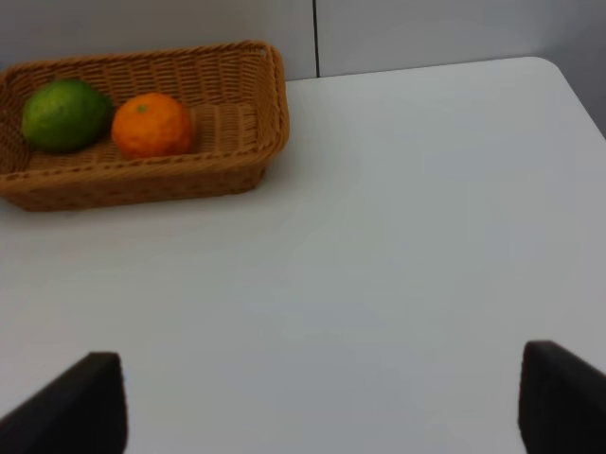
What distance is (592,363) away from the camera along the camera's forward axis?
0.394m

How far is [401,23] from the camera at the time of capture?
23.90 inches

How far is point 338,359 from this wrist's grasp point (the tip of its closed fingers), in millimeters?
299

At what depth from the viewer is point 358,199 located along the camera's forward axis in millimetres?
519

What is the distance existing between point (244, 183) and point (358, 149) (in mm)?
124

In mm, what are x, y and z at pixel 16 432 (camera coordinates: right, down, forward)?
(-43, 31, 87)

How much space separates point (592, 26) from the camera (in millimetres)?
624

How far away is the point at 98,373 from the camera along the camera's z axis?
4.22 inches

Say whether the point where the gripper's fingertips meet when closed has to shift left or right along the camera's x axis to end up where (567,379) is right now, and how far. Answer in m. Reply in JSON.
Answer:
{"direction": "right", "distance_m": 0.041}

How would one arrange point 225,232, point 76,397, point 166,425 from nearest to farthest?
point 76,397, point 166,425, point 225,232

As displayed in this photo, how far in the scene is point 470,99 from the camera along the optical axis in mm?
602

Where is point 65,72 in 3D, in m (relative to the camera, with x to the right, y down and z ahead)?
(-0.238, -0.159, 0.578)

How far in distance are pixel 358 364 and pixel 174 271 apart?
0.174 metres

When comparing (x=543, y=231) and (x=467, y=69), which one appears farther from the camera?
(x=467, y=69)

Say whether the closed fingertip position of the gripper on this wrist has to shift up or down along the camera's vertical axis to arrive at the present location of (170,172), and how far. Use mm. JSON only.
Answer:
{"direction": "up", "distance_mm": 78}

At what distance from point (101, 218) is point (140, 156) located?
7.1 cm

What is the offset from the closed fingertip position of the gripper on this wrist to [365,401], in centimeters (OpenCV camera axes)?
(3.8, 8.5, 26.9)

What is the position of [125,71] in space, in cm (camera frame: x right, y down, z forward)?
(-18.0, -16.2, 58.5)

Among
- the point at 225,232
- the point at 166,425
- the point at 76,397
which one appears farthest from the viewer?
the point at 225,232

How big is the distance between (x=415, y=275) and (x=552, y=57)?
0.361 meters

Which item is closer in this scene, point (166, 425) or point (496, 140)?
point (166, 425)

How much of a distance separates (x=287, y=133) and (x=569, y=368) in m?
0.397

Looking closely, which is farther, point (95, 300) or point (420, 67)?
point (420, 67)

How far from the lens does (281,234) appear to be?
0.497 metres

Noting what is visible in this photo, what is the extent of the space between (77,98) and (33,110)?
0.128 feet

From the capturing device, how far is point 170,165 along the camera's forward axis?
0.467 metres

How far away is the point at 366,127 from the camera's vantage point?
58.8 centimetres
